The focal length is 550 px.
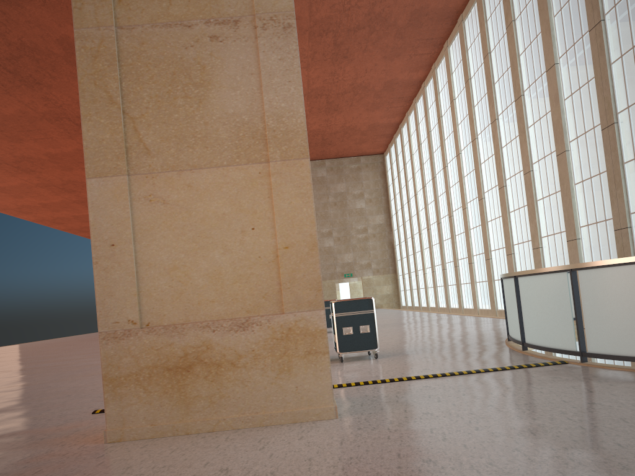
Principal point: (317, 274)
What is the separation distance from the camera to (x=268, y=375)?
731 cm

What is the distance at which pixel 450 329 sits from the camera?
2060cm

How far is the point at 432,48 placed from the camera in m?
36.2

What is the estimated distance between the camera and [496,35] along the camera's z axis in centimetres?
2756

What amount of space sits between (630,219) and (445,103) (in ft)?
71.1

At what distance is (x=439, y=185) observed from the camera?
40.7m

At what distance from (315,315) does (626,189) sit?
1514 centimetres

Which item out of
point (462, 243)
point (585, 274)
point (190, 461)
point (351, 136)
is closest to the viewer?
point (190, 461)

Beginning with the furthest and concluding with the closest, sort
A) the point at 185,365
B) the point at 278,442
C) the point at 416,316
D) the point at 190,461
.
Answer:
1. the point at 416,316
2. the point at 185,365
3. the point at 278,442
4. the point at 190,461

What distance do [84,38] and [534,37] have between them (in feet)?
70.5

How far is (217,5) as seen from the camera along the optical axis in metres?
7.57

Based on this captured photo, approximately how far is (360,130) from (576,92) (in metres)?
33.1

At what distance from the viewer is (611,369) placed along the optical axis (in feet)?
29.2

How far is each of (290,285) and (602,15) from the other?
17.2 m

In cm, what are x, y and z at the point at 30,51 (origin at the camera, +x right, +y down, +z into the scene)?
(-1640, -1269, 3132)

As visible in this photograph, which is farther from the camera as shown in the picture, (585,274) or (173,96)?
(585,274)

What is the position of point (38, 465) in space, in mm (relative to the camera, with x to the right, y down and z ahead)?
(-3245, 2229, 6374)

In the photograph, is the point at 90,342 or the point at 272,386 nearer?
the point at 272,386

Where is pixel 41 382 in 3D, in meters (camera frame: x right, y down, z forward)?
(-8.17, 3.20, 16.23)

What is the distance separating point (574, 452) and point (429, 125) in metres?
39.4

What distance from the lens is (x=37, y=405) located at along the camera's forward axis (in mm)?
11351

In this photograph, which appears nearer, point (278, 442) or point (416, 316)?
point (278, 442)

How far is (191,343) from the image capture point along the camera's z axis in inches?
287
